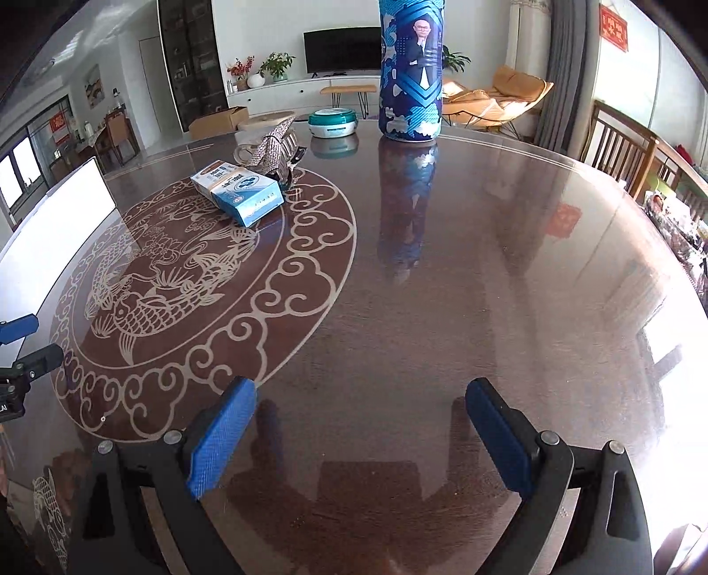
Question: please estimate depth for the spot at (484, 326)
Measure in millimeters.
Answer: 142

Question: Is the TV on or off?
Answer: The TV screen is dark, so it looks off.

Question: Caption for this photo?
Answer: Gripper over a glossy dining table

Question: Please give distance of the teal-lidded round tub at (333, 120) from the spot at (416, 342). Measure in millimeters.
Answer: 329

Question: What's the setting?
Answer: It's a bright home interior with a living area in the background.

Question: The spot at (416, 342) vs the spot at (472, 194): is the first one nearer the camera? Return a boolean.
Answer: True

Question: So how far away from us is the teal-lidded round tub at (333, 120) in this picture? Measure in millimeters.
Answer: 313

